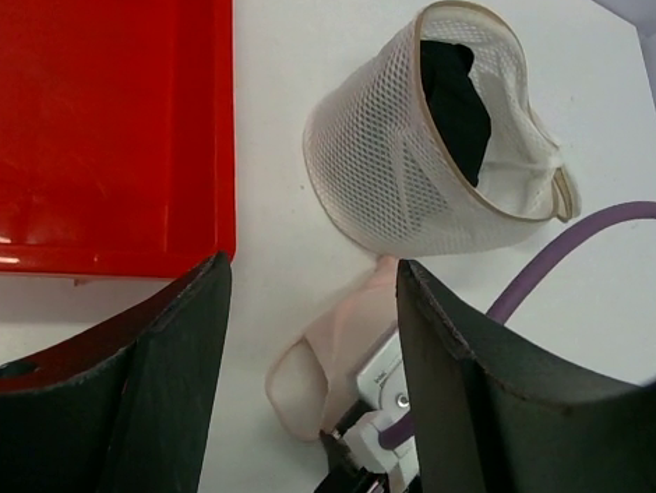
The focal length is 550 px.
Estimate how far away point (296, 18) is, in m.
0.49
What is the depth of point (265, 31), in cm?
47.0
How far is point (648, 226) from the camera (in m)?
0.71
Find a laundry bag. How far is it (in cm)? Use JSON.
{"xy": [385, 164], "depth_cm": 38.1}
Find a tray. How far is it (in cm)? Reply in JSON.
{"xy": [31, 74], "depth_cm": 35.5}
